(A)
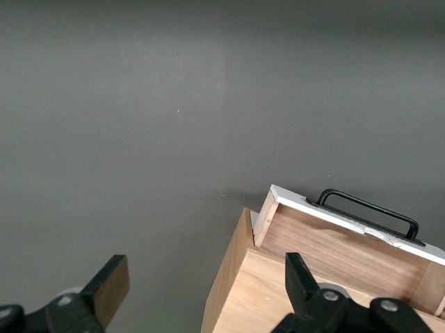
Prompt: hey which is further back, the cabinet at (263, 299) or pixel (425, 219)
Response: Pixel (425, 219).

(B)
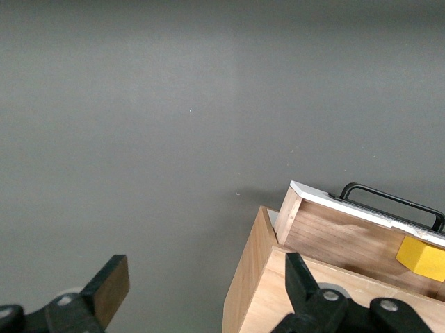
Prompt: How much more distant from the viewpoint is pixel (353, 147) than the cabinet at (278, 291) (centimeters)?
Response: Around 16.3 centimeters.

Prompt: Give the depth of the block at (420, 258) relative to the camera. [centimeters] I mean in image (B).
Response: Around 42.7 centimeters.

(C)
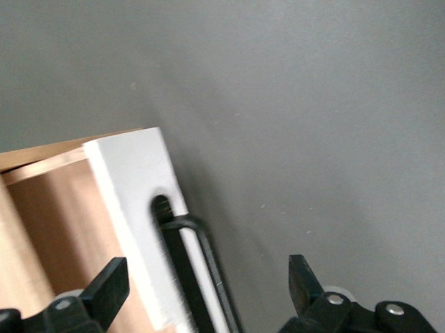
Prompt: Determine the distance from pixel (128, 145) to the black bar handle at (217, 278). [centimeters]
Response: Around 12.3 centimeters.

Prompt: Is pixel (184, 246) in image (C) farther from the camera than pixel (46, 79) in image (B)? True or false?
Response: False.

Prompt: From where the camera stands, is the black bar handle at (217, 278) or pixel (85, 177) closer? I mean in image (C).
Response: The black bar handle at (217, 278).

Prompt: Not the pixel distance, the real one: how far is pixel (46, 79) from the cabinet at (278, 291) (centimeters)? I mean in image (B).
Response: Around 60.6 centimeters.

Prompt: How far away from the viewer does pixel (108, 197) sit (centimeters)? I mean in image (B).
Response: Around 60.0 centimeters.

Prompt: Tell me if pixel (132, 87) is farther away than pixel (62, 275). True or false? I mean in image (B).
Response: False.

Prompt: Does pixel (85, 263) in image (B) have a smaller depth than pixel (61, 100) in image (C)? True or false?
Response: False.

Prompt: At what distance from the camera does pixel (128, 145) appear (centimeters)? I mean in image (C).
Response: Around 21.0 centimeters.

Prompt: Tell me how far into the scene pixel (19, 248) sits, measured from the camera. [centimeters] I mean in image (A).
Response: Around 64.5 centimeters.

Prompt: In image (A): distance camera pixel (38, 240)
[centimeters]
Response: Around 63.9 centimeters.

